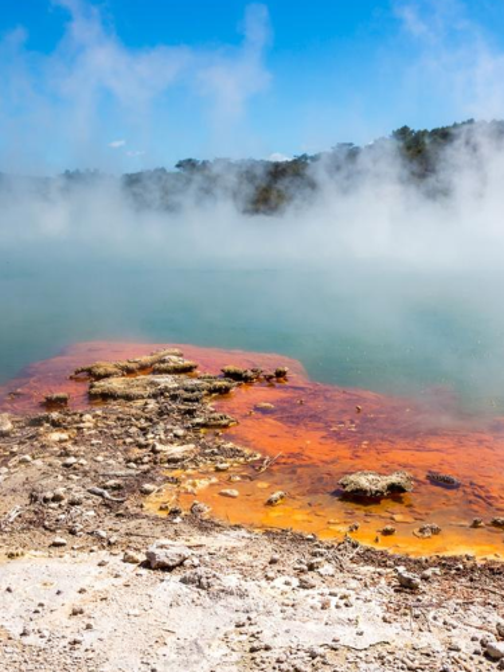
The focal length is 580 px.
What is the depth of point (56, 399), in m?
7.633
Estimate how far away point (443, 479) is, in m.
5.500
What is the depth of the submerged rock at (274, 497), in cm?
494.5
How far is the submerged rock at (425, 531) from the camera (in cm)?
453.1
